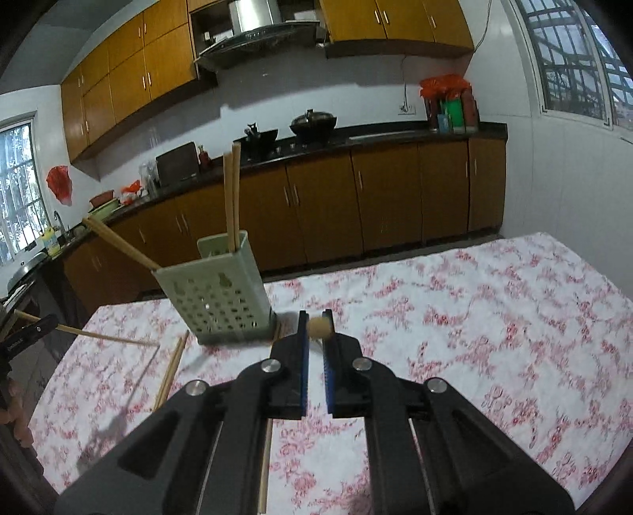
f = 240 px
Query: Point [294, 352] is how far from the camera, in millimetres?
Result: Roughly 85 millimetres
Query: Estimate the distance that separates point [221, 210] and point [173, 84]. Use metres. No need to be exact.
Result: Roughly 1.02 metres
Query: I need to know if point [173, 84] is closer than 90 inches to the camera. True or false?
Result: True
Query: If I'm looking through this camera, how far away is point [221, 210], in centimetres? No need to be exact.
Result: Roughly 142 centimetres
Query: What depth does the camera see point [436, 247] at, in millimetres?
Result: Roughly 1549 millimetres
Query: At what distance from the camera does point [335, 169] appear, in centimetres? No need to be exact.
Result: Roughly 132 centimetres
